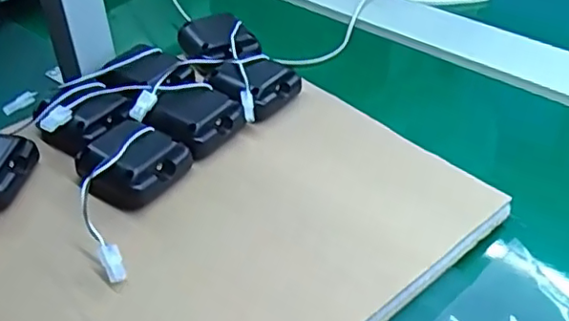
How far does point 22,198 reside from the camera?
0.460 metres

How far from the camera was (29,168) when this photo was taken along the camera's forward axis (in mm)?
467

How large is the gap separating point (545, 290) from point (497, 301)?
2.8cm

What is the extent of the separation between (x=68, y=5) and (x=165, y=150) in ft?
0.530

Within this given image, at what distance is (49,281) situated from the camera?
402mm

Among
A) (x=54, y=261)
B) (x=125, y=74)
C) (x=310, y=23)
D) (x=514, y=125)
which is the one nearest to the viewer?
(x=54, y=261)

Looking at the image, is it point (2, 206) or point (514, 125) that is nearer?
point (2, 206)

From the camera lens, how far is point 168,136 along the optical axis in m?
0.471

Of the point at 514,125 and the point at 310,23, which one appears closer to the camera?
the point at 310,23

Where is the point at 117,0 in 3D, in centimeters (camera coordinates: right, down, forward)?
(-22.1, -21.2, 80.9)

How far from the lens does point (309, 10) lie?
745mm

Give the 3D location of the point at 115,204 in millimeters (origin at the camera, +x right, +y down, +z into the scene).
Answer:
(-121, 32, 435)

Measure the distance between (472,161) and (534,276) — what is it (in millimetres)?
572

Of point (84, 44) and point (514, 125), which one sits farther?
point (514, 125)

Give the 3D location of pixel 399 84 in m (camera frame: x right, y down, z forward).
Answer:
(0.157, -0.103, 0.833)

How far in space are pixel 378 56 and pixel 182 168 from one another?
0.424 m

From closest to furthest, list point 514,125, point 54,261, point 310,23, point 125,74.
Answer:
point 54,261, point 125,74, point 310,23, point 514,125

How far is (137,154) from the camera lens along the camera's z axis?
0.451 metres

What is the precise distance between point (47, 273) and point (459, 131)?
24.72 inches

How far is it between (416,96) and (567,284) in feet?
1.089

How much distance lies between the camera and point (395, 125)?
0.859 m

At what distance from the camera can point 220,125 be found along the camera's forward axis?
0.495 m

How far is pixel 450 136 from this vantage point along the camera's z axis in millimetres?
871
